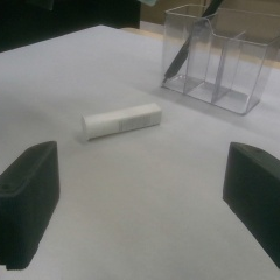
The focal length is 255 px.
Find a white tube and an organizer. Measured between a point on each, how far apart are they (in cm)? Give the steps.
White tube: pixel (123, 120), depth ≈ 27.4 cm
Organizer: pixel (235, 64), depth ≈ 28.1 cm
Difference in the image plane ≈ 14.0 cm
Depth difference = 28.1 - 27.4 = 0.7 cm
Total distance = √(difference in the image plane² + depth difference²) = √(14.0² + 0.7²) = 14.0 cm
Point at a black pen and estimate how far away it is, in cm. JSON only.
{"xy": [187, 49], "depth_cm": 31.2}
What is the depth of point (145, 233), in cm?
18.6
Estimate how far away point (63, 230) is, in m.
0.189
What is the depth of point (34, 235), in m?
0.074
